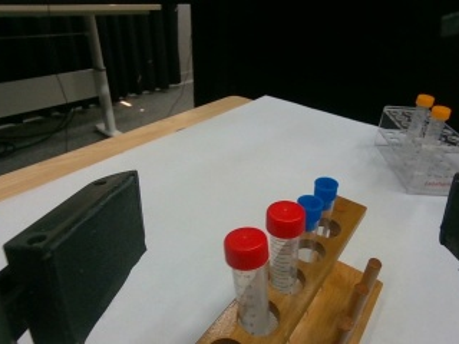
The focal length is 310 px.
Not the length, the width: how wide is the red cap located at 284,211?
about 2.0 cm
Please report the distance between the lens and the red cap located at 284,211.
about 16.6 cm
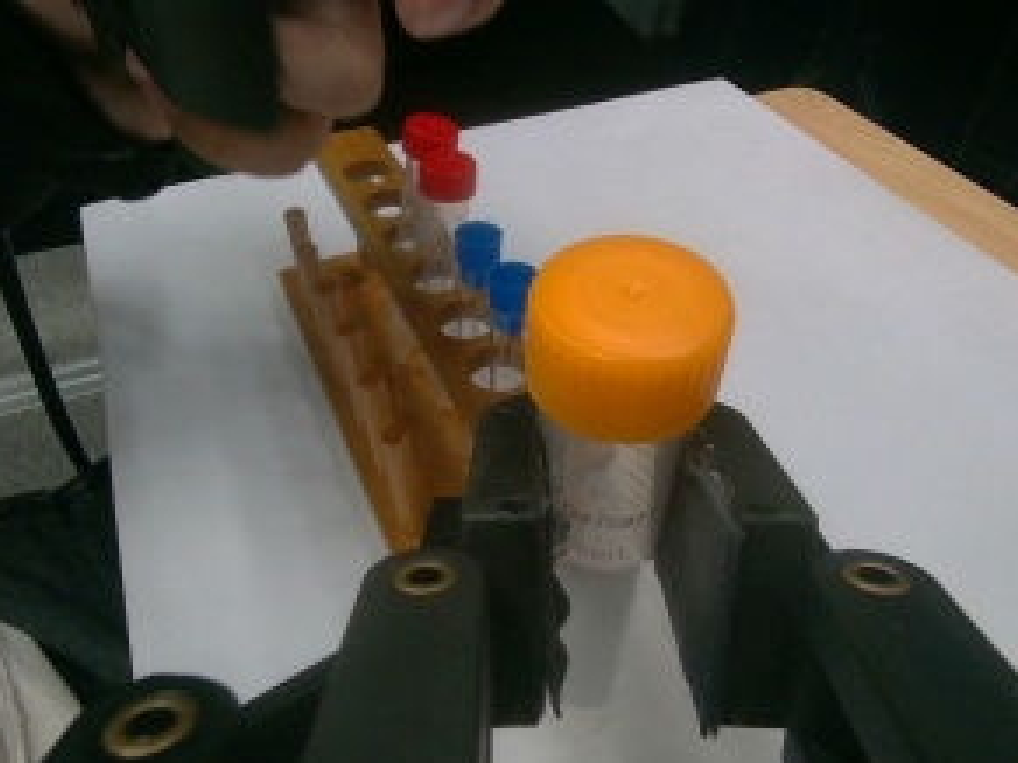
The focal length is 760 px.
Not the length, the width: how wide is the orange cap?
about 1.7 cm
Please report the distance between the lens and the orange cap.
about 6.2 cm
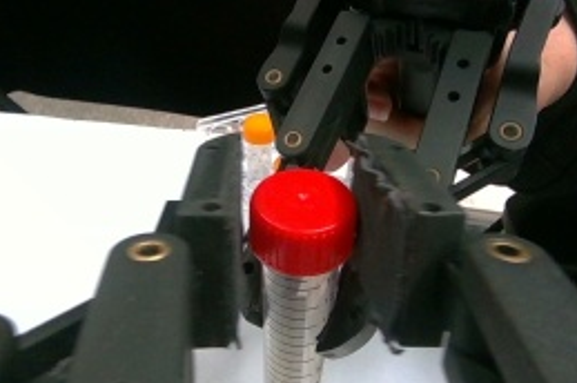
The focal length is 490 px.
Please report the distance between the lens and the red cap.
about 8.3 cm
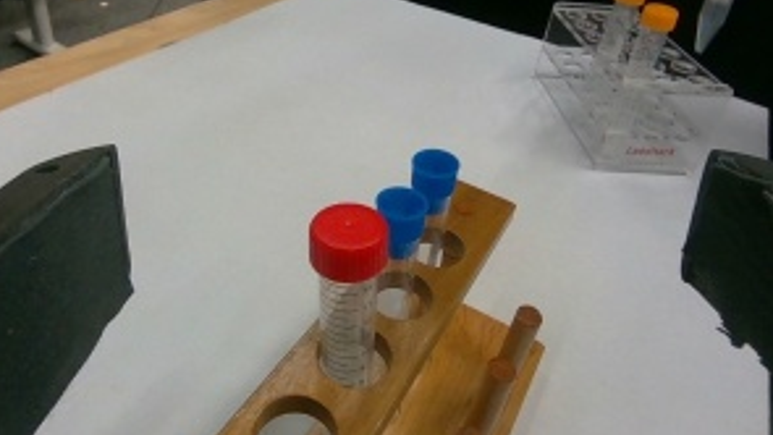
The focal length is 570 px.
Please report the distance between the lens and the red cap located at 349,234.
about 14.7 cm
